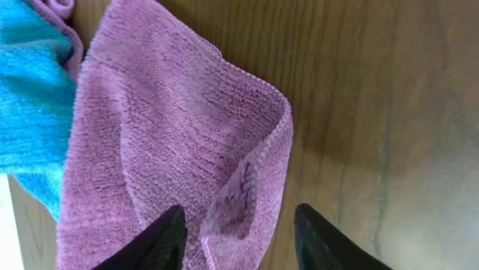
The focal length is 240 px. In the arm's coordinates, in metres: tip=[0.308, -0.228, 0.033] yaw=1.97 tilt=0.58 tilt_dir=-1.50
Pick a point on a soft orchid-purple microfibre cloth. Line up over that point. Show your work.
Soft orchid-purple microfibre cloth: pixel (182, 137)
Going straight down, the gripper lands at: (236, 223)
Gap right in the image ≈ -0.062 m
Gap up in the image ≈ 0.018 m
Image right, in the arm's axes = (cos(yaw), sin(yaw)) = (cos(1.97), sin(1.97)) = (-0.389, 0.921)
Image up, in the arm's axes = (-sin(yaw), cos(yaw)) = (-0.921, -0.389)
Move = gap right * image right + gap up * image up = -0.062 * (-0.389, 0.921) + 0.018 * (-0.921, -0.389) = (0.008, -0.064) m
Target = tip + move = (0.308, -0.228) + (0.008, -0.064) = (0.316, -0.292) m
Distance to move = sqrt(0.008^2 + (-0.064)^2) = 0.064 m
Lined up to begin with (within 0.02 m)? 0.064 >= 0.02, so no
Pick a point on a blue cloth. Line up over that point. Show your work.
Blue cloth: pixel (37, 85)
Going straight down, the gripper lands at: (236, 223)
Gap right in the image ≈ -0.160 m
Gap up in the image ≈ 0.048 m
Image right, in the arm's axes = (cos(yaw), sin(yaw)) = (cos(1.97), sin(1.97)) = (-0.389, 0.921)
Image up, in the arm's axes = (-sin(yaw), cos(yaw)) = (-0.921, -0.389)
Move = gap right * image right + gap up * image up = -0.160 * (-0.389, 0.921) + 0.048 * (-0.921, -0.389) = (0.018, -0.166) m
Target = tip + move = (0.308, -0.228) + (0.018, -0.166) = (0.326, -0.394) m
Distance to move = sqrt(0.018^2 + (-0.166)^2) = 0.167 m
Lined up to begin with (within 0.02 m)? 0.167 >= 0.02, so no
